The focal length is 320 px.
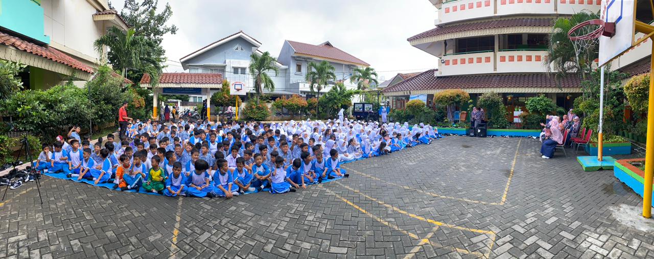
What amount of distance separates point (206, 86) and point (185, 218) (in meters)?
16.3

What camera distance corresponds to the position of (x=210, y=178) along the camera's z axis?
613 centimetres

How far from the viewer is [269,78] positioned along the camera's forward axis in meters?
24.4

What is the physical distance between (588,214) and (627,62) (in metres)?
11.9

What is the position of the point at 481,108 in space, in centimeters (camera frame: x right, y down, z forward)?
(807, -108, 1686)

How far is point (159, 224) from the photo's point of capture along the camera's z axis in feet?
15.4

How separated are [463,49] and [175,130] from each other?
1824 centimetres

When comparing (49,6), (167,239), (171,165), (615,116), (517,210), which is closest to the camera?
(167,239)

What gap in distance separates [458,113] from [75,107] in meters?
18.7

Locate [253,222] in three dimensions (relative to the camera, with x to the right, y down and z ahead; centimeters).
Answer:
(-110, 139, 482)

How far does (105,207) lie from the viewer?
5262 millimetres

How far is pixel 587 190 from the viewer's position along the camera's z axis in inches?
247

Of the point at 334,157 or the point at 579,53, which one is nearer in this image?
the point at 334,157

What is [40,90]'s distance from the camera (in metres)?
9.07

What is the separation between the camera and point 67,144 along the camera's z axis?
800 cm

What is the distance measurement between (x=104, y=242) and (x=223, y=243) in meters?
1.47

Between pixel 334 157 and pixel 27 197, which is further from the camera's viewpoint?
pixel 334 157

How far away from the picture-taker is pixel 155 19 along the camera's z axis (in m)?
25.9

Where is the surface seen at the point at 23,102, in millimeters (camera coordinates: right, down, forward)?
(-7442, -658, 7902)

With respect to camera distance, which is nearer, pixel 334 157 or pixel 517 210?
pixel 517 210

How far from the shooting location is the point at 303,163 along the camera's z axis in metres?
7.23

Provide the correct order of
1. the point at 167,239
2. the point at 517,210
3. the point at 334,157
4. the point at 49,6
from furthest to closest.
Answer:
the point at 49,6 > the point at 334,157 > the point at 517,210 > the point at 167,239

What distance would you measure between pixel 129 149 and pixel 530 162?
34.3 feet
